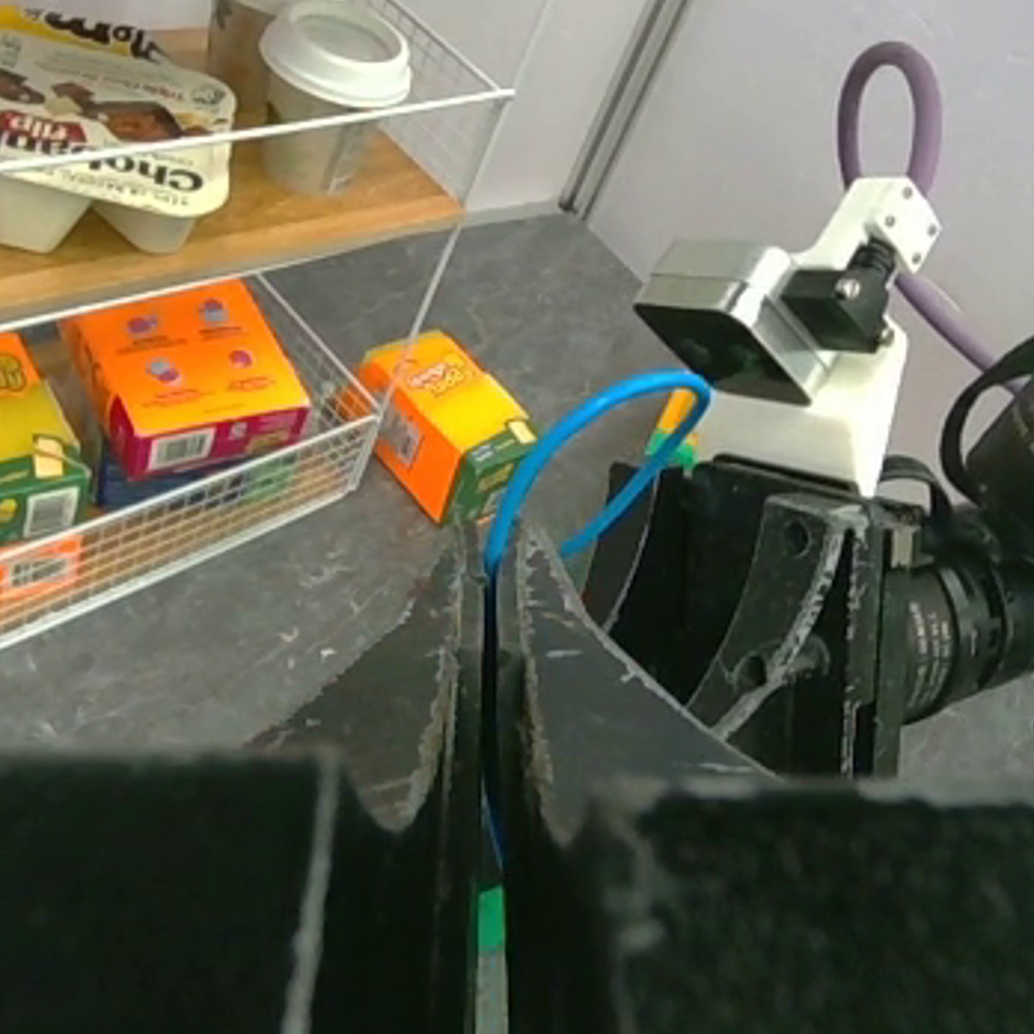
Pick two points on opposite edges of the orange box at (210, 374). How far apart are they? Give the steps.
Actual span ≈ 10.8 cm
Edges: (95, 404), (282, 357)
Span in pixels = √((282 - 95)² + (404 - 357)²) = 193 px
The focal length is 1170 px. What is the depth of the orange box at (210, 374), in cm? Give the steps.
Depth = focal length × actual span / span in pixels = 1170 × 10.8 / 193 = 65.5 cm
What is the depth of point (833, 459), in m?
0.292
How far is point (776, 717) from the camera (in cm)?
28.6
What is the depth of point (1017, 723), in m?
0.849
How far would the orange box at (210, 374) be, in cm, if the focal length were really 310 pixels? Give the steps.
Depth = focal length × actual span / span in pixels = 310 × 10.8 / 193 = 17.3 cm
